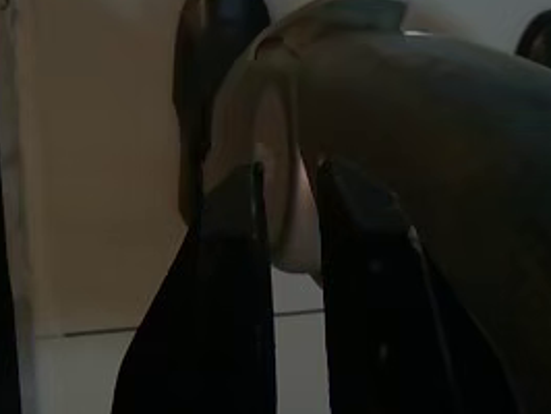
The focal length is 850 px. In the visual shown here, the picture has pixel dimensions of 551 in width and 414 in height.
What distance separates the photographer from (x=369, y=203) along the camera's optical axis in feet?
0.317

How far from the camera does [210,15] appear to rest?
1.925 ft

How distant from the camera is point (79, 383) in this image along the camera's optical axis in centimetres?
67.4

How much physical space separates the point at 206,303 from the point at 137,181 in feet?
1.836

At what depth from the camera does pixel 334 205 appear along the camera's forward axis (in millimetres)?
99

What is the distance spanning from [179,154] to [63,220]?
0.099m

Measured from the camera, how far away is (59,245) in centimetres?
63.6

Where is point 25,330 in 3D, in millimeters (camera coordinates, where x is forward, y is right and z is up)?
(651, -190, -93)

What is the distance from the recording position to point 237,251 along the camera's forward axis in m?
0.086

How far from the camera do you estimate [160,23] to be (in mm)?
598

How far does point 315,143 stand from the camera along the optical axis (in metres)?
0.232

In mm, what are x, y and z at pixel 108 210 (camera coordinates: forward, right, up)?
(634, -125, -2)

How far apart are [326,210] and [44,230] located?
558 millimetres

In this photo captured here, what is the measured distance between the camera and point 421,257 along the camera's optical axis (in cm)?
8.8

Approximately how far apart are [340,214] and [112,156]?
543 millimetres

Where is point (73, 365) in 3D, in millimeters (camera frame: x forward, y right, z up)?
(668, -156, -122)

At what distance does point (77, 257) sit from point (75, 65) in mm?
146
